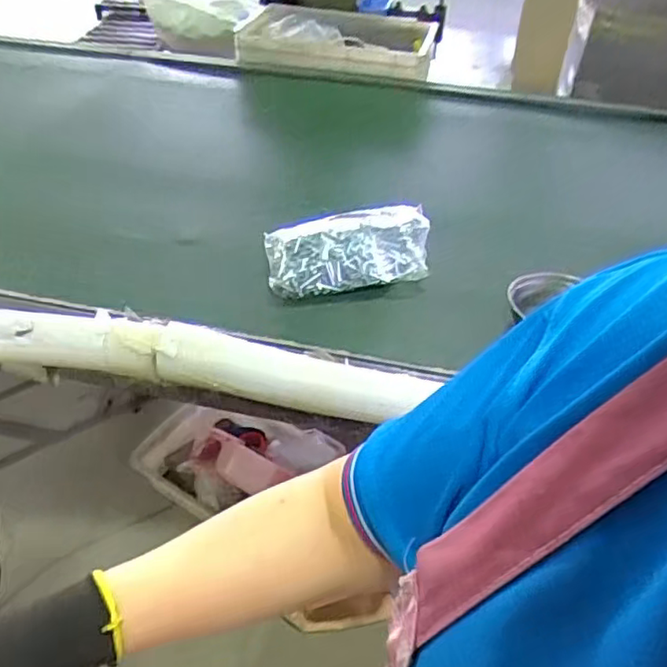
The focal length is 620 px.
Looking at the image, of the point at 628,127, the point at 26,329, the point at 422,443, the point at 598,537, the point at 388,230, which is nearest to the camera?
the point at 598,537

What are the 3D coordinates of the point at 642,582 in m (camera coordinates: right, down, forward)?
(0.097, 0.078, 0.196)

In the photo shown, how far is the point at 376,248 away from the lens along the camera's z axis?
103.1cm

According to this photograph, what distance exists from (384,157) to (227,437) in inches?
33.43

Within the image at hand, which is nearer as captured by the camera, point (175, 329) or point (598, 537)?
point (598, 537)

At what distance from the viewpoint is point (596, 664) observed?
19.2cm

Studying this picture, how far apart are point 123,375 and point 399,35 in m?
1.560

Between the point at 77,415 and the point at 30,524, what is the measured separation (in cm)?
37.9

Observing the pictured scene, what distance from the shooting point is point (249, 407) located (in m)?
0.899

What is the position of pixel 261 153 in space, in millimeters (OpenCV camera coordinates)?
(-167, -416, 1443)

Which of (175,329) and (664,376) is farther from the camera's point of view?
(175,329)

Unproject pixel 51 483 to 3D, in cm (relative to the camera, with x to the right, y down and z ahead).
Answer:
(-83.3, 44.3, 184.0)

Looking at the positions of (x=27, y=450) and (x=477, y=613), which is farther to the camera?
(x=27, y=450)

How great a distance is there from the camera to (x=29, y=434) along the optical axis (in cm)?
202.4

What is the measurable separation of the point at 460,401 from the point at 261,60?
5.681 feet

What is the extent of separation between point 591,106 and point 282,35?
0.962 m

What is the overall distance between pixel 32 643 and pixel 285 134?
135.6 cm

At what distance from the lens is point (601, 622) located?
0.650 ft

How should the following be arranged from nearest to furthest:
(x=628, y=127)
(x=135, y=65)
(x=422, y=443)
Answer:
1. (x=422, y=443)
2. (x=628, y=127)
3. (x=135, y=65)

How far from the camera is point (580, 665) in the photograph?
19.5cm

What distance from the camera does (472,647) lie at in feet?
0.722

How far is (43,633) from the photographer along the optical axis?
0.336m

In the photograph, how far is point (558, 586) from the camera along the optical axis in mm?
212
